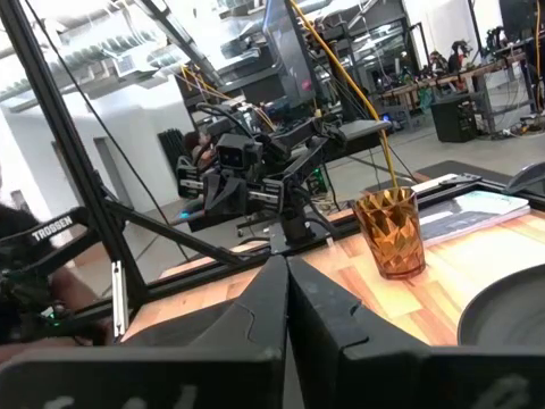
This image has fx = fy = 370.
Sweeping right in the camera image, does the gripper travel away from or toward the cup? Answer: toward
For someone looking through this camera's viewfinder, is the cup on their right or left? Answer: right
